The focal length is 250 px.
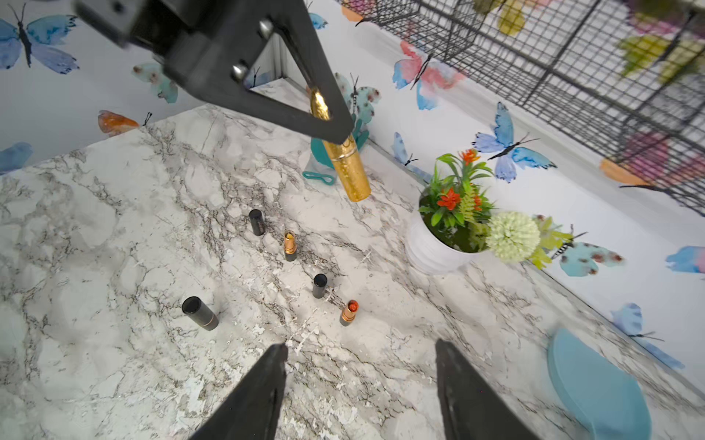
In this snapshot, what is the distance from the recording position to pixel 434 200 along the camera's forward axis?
0.37m

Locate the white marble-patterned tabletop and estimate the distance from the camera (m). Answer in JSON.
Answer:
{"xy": [114, 228], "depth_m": 0.386}

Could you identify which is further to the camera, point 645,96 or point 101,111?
point 101,111

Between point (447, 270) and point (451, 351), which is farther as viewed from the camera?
point (447, 270)

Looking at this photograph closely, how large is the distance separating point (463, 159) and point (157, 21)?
13.09 inches

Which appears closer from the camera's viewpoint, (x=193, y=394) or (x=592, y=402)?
(x=193, y=394)

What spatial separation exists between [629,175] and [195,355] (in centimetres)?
65.8

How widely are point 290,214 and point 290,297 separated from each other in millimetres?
148

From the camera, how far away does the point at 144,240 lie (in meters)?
0.39

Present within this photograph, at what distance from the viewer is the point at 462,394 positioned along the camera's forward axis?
7.6 cm

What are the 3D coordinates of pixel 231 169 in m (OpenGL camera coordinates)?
(-0.245, 0.090, -0.493)

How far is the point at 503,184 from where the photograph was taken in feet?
1.62

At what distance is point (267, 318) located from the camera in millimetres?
358

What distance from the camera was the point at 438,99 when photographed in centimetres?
49.4

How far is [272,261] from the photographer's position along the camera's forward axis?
40.6cm

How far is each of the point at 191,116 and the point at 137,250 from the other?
1.037 ft

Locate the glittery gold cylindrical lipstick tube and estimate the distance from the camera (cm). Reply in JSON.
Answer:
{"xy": [349, 172], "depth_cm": 15.9}

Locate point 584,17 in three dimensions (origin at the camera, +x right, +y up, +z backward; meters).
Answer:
(0.289, 0.236, -0.309)

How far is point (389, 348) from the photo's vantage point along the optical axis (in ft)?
1.21
